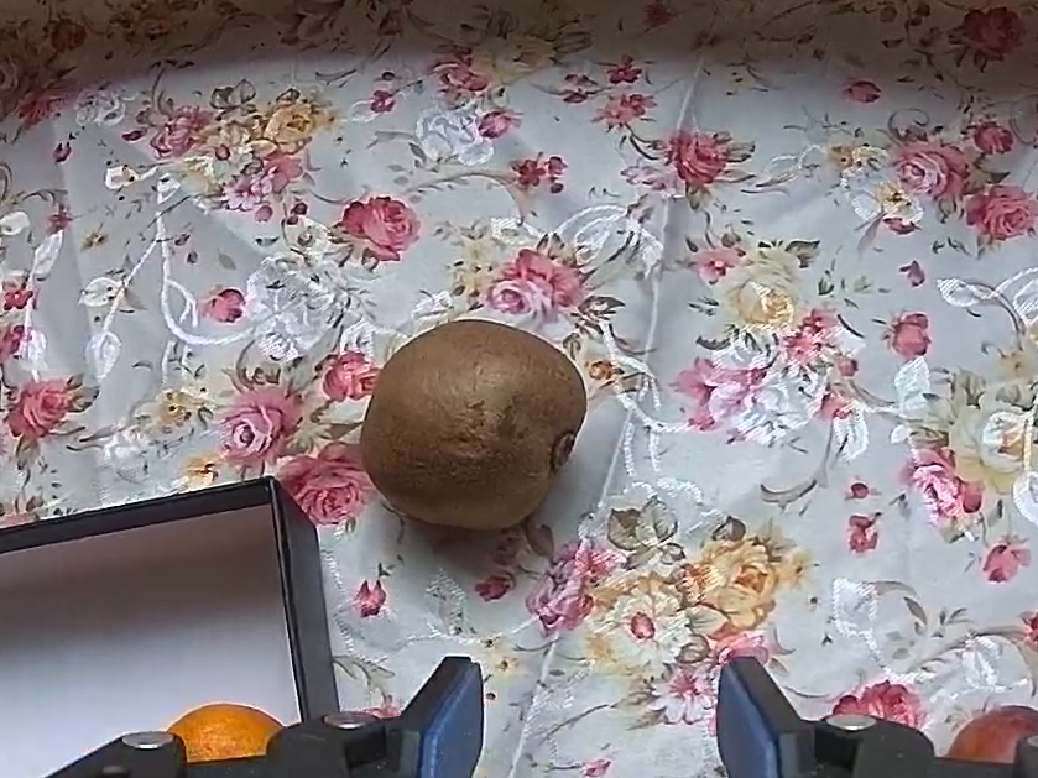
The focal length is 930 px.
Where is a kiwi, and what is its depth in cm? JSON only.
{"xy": [476, 413], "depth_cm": 20.6}
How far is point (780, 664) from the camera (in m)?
0.227
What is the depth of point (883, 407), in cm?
25.4
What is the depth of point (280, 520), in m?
0.196
